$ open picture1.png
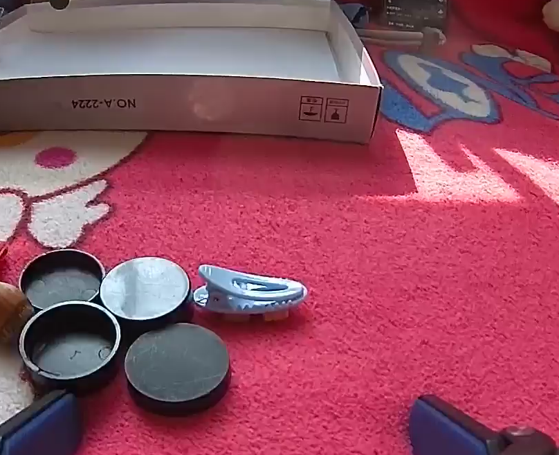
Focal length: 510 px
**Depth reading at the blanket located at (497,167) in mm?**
282 mm

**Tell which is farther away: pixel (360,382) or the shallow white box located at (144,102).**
the shallow white box located at (144,102)

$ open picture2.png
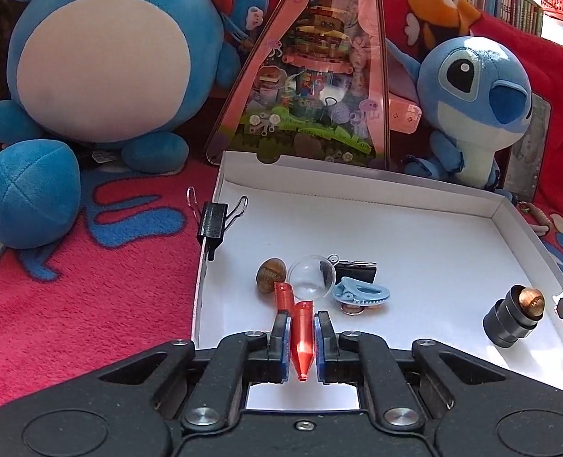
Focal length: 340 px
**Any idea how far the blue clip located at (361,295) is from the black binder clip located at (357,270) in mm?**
18 mm

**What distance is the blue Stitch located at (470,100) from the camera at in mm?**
269 mm

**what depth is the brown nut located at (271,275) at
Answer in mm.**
201 mm

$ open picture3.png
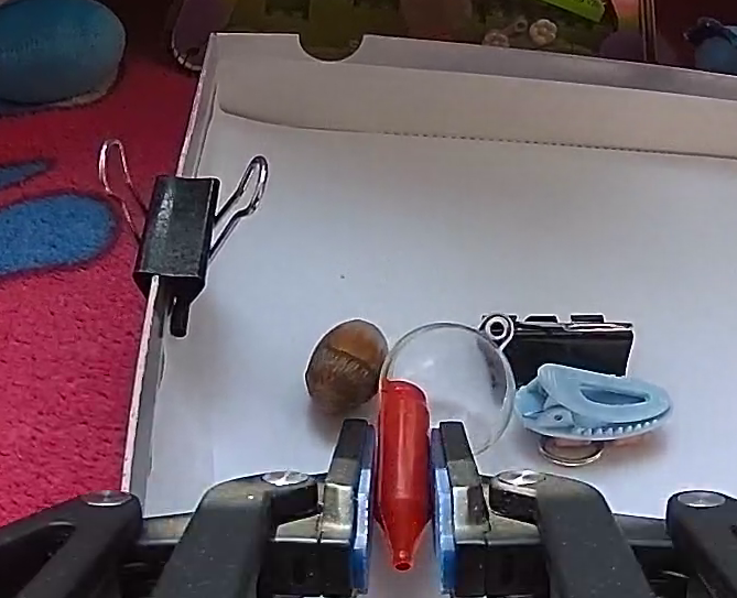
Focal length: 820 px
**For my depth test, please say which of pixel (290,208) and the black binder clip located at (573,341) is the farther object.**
pixel (290,208)

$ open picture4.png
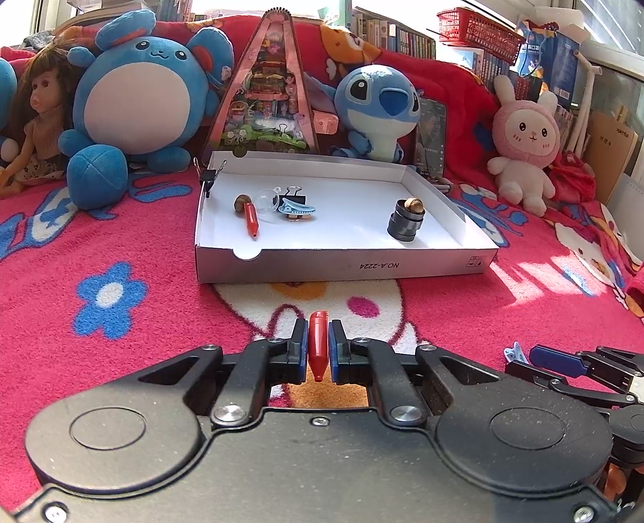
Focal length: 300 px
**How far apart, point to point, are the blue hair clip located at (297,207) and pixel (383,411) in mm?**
270 mm

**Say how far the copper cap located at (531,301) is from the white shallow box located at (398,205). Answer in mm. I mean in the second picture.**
160 mm

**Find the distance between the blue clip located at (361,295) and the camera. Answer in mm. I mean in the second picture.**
203 mm

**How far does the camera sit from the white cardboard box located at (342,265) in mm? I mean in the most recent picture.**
240 mm

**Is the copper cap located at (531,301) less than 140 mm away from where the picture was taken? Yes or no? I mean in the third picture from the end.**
no

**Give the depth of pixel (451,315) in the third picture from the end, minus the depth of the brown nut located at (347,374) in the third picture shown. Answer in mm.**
39 mm

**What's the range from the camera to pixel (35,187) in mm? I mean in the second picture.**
173 mm

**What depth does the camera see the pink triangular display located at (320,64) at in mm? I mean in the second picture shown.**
276 mm

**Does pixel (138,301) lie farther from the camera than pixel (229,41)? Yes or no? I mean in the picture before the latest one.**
no

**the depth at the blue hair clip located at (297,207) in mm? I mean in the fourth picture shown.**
315 mm

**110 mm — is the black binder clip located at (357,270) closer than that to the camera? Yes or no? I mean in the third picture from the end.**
no

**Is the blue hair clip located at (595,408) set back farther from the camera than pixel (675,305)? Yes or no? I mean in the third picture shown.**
no

